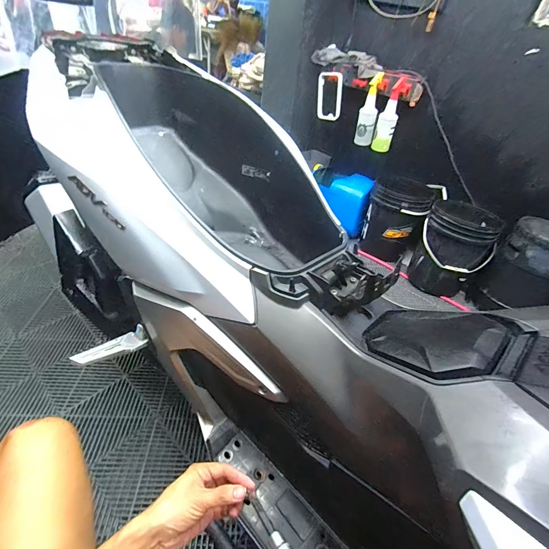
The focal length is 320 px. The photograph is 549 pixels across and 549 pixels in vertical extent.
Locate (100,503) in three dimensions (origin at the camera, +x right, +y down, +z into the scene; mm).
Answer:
(-429, 563, 788)

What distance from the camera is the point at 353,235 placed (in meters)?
1.821

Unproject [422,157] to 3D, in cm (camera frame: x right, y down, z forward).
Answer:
(76.7, -60.7, 165.8)

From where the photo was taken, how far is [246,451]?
2.010 ft

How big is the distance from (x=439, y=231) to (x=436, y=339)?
45.51 inches

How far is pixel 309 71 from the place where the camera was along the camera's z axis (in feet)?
5.542

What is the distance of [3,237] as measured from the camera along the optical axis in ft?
4.945

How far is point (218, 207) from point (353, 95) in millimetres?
1343

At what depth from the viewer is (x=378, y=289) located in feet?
1.452

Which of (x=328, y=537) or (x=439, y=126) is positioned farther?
(x=439, y=126)

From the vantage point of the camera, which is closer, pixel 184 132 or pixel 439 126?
pixel 184 132

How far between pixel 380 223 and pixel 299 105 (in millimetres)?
802

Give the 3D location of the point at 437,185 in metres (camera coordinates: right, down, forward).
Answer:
(0.836, -0.459, 1.643)

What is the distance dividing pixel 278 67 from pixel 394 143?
744 mm

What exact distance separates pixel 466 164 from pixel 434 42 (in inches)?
22.24

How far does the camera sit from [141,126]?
0.807 meters

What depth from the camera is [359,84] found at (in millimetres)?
1563

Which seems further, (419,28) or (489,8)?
(419,28)

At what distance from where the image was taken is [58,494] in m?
0.446

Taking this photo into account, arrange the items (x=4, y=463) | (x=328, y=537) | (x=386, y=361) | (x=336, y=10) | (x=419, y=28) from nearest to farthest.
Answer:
(x=386, y=361)
(x=4, y=463)
(x=328, y=537)
(x=419, y=28)
(x=336, y=10)

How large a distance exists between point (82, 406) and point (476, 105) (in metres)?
1.971

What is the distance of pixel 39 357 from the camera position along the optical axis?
109.2cm

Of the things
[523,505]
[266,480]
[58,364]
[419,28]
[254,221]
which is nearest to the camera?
[523,505]
